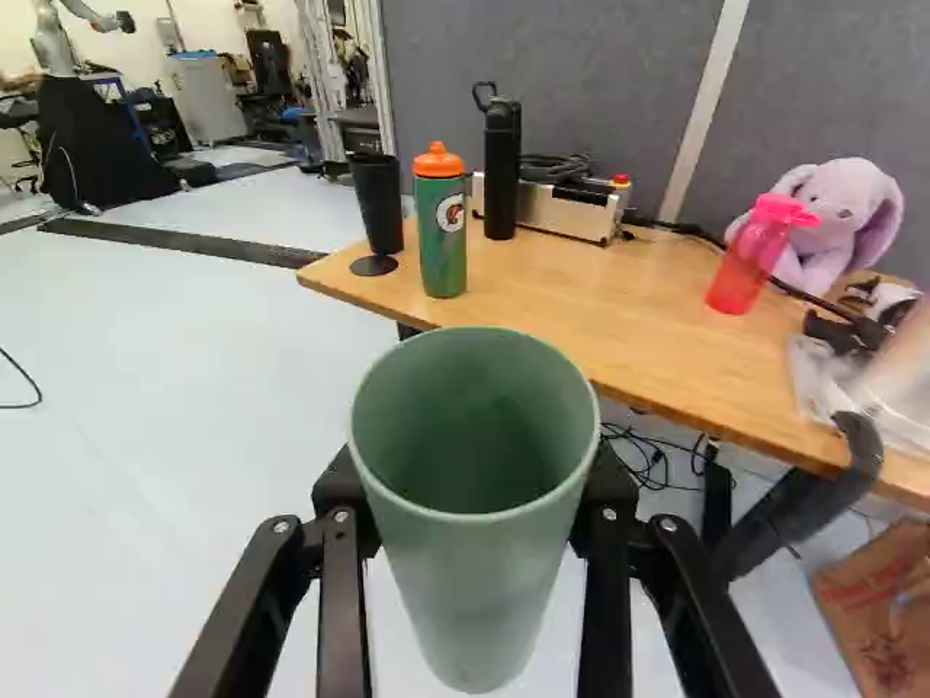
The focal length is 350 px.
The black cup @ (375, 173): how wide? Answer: 0.069 m
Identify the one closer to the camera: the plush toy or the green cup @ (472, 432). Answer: the green cup
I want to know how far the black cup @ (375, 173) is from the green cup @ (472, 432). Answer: 0.573 m
